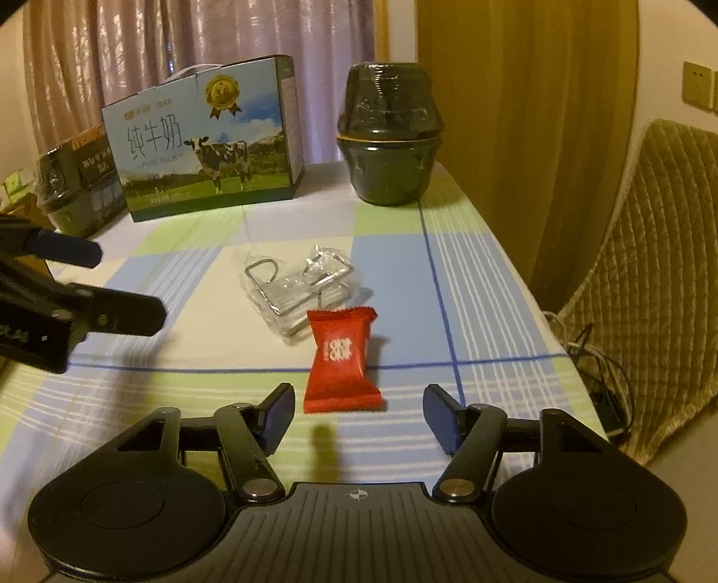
**How far off is the spot at [134, 186] from whoever took this picture in inches? A rough figure will do. Just the number.**
16

**Let me know the depth of the spot at [559, 433]. Answer in inches. A rough figure will do. Just the number.**
3

**Please give distance of the spot at [559, 433] from the spot at [231, 62]. Answer in inches. A rough figure will do. Just the number.**
59

**Which of the spot at [425, 223] and the spot at [326, 431] is the camera farther from?**
spot at [425, 223]

**Please report the distance between the lens and the spot at [442, 254]. Answer in inches. A rough figure will do. Just the number.**
12

**Which lies at a shorter distance from the camera: the spot at [231, 62] or the spot at [242, 526]?**
spot at [242, 526]

